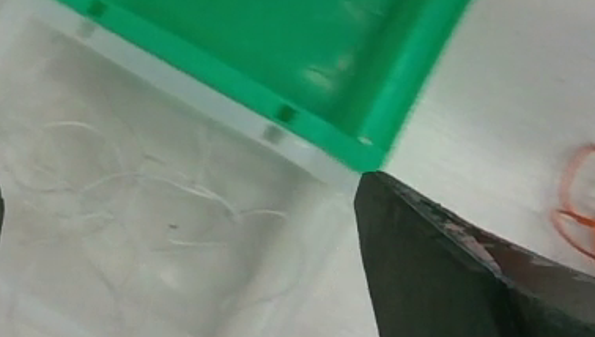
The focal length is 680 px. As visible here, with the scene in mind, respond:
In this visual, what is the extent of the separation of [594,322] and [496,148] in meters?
0.306

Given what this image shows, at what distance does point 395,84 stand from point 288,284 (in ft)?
0.337

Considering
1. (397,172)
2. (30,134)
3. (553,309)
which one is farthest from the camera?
(397,172)

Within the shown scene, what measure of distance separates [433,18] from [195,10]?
0.387ft

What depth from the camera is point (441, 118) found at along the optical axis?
0.368 metres

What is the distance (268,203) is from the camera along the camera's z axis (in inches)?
14.08

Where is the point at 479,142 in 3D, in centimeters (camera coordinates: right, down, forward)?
(9.2, -1.5, 37.1)

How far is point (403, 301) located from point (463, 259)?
27 millimetres

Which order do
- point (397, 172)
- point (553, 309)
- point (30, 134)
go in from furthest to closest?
point (397, 172)
point (30, 134)
point (553, 309)

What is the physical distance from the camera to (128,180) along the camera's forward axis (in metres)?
0.347

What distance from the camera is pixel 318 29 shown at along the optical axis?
1.170 feet

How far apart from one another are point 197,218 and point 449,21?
15.7 centimetres

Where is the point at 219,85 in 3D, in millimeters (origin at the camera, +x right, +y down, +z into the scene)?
(-32, -34, 276)

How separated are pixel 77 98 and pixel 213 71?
0.104 meters

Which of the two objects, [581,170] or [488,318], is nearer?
[488,318]

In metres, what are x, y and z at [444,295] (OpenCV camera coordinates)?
(0.021, 0.018, 0.105)

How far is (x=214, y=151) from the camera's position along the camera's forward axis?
35.2 centimetres

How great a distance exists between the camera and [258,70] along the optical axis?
0.352 metres

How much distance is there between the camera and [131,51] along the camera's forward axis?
0.271m

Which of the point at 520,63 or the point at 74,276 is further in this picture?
the point at 520,63

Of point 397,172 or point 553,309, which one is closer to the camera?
point 553,309

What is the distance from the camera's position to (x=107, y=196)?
346 millimetres

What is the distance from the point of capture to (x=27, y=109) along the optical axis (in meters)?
0.339
